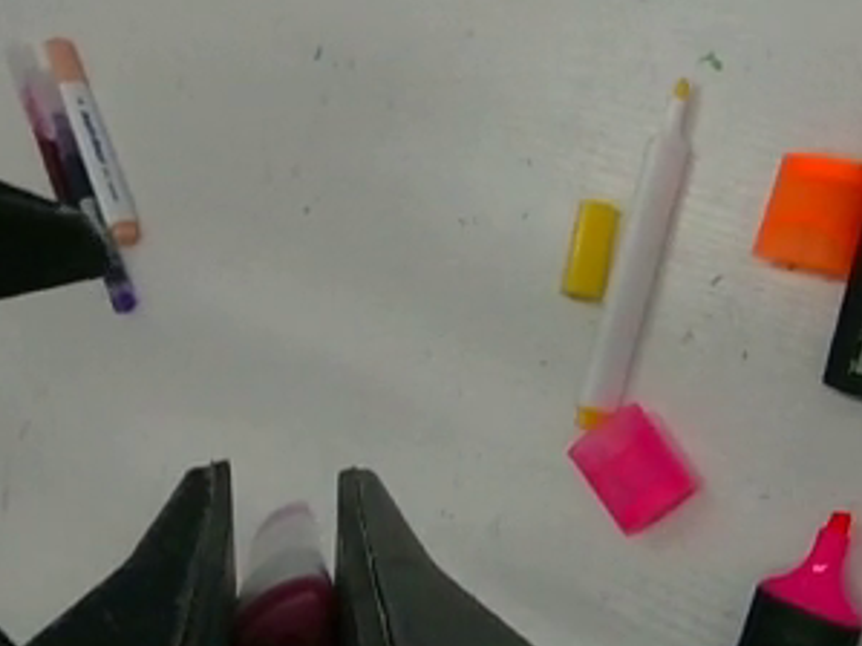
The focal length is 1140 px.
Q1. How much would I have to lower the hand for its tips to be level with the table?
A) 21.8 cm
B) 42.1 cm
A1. A) 21.8 cm

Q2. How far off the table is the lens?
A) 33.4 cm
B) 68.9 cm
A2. A) 33.4 cm

